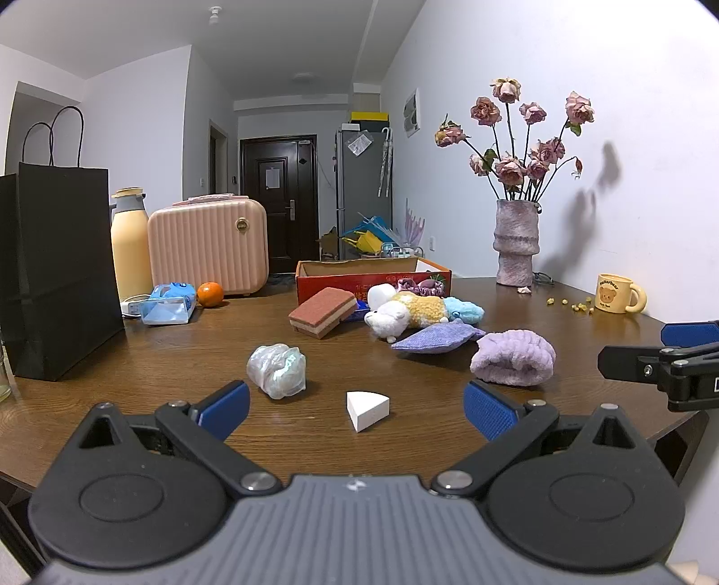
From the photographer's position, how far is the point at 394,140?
3.06 metres

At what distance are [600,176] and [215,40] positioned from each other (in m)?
3.33

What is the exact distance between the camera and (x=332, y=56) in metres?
2.98

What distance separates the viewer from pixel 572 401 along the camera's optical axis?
0.32 m

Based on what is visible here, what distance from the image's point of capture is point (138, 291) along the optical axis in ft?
2.50

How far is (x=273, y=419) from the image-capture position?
12.57 inches

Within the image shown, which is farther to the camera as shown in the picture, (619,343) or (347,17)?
(347,17)

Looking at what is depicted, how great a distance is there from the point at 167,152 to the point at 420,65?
228.4cm

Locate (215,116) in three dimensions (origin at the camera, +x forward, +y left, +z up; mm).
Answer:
(3396, 1731, 2243)

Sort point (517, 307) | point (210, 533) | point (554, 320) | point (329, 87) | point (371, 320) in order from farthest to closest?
point (329, 87) > point (517, 307) > point (554, 320) > point (371, 320) > point (210, 533)

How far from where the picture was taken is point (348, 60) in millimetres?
3130

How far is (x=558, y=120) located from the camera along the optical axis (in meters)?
0.82

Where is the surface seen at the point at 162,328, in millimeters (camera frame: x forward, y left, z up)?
(583, 386, -54)

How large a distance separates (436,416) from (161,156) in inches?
125.91

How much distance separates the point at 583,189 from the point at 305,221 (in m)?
4.59

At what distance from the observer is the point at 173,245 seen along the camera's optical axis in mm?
733

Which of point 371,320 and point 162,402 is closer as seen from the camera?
point 162,402
